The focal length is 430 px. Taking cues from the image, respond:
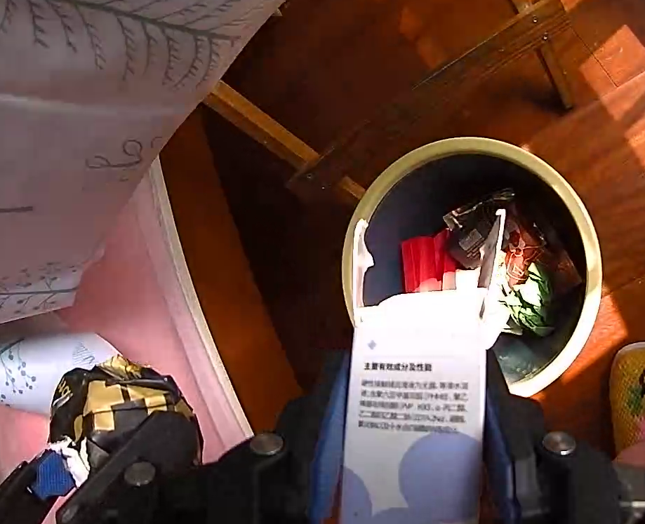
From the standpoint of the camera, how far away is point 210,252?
0.597 m

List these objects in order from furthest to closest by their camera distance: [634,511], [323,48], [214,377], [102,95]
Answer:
1. [323,48]
2. [214,377]
3. [102,95]
4. [634,511]

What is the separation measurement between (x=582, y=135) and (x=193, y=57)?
536 mm

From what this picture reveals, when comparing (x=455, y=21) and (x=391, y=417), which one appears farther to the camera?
(x=455, y=21)

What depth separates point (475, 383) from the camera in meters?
0.091

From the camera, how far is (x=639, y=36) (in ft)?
1.362

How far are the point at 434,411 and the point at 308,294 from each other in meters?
0.686

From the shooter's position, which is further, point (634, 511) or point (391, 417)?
point (391, 417)

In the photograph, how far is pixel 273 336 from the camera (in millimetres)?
615

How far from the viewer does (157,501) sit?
69mm

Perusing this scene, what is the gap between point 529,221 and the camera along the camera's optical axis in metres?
0.409

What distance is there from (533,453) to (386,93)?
68.3 cm

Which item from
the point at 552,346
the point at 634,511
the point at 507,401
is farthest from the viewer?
the point at 552,346

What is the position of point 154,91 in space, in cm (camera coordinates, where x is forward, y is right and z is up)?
(14.3, -6.5, 6.1)

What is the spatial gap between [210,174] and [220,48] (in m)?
0.561

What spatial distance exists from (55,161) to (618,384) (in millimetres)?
596

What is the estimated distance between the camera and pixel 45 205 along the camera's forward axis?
0.169 meters

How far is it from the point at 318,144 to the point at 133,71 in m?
0.648

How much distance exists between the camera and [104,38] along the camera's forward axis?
10.7 centimetres

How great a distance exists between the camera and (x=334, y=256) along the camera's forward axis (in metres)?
0.738

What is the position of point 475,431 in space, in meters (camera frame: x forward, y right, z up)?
(0.087, 0.033, -0.039)

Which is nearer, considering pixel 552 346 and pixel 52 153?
pixel 52 153

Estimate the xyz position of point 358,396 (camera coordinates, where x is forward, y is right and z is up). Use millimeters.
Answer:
(102, 8, -33)
